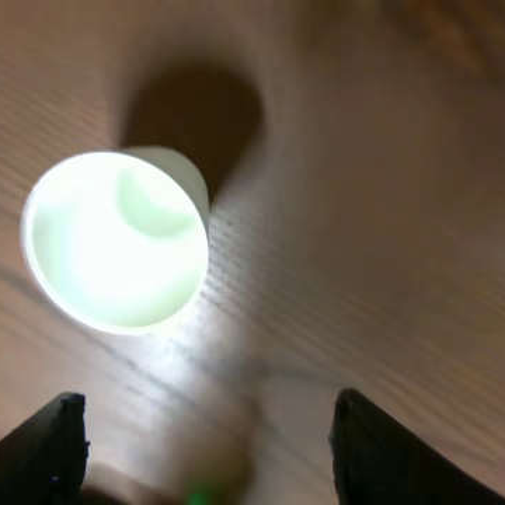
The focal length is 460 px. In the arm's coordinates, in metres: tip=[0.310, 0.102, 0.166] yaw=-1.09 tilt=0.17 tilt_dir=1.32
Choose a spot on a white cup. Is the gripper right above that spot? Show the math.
White cup: pixel (115, 209)
Going straight down, the gripper lands at: (236, 209)
Offset right in the image ≈ -0.070 m
Offset up in the image ≈ -0.002 m
Image right, in the arm's axes = (cos(yaw), sin(yaw)) = (cos(-1.09), sin(-1.09)) = (0.462, -0.887)
Image up, in the arm's axes = (-sin(yaw), cos(yaw)) = (0.887, 0.462)
Move = offset right × image right + offset up × image up = -0.070 × (0.462, -0.887) + (-0.002) × (0.887, 0.462) = (-0.034, 0.061) m
Goal = tip + move = (0.310, 0.102) + (-0.034, 0.061) = (0.276, 0.163) m
Distance to move = √((-0.034)² + 0.061²) = 0.070 m
Lined up (within 0.02 m)? 0.070 ≥ 0.02, so no
